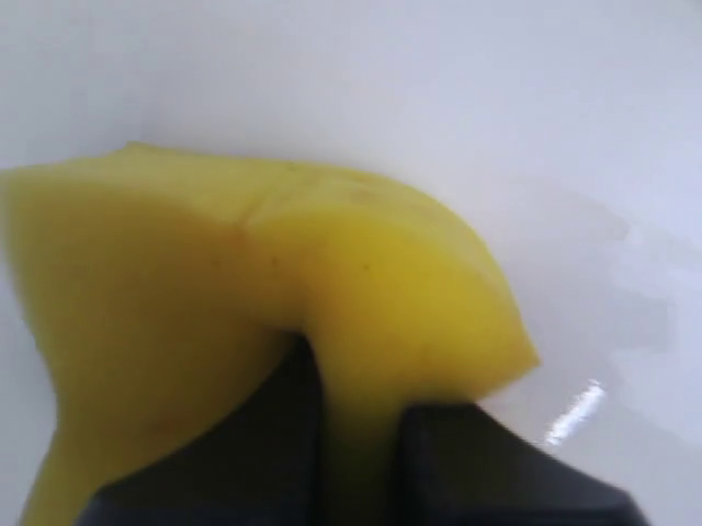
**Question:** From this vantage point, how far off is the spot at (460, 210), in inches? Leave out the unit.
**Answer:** 5.3

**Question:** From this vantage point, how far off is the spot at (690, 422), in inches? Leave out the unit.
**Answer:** 5.2

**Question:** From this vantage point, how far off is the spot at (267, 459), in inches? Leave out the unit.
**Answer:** 2.7

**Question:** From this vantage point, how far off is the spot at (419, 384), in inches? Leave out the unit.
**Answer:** 3.7

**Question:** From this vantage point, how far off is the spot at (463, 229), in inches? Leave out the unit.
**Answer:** 5.3

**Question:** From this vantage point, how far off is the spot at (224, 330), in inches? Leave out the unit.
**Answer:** 4.9

